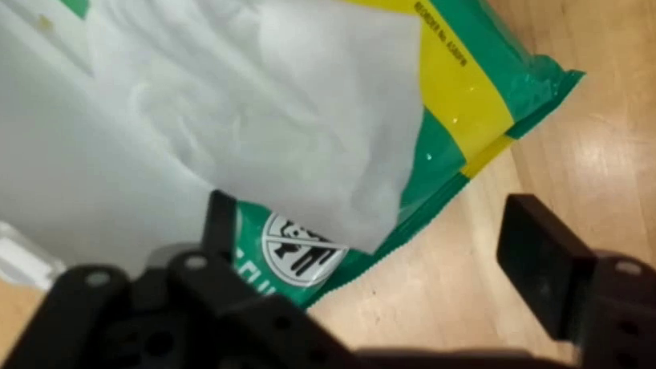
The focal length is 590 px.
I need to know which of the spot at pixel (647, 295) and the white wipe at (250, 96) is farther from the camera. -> white wipe at (250, 96)
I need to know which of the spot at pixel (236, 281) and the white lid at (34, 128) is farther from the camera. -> white lid at (34, 128)
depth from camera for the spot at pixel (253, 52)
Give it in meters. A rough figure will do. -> 0.14
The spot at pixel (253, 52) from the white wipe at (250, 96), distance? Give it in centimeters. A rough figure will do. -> 1
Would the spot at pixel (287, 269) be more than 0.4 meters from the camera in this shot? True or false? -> False
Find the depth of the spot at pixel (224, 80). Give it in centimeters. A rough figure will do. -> 14
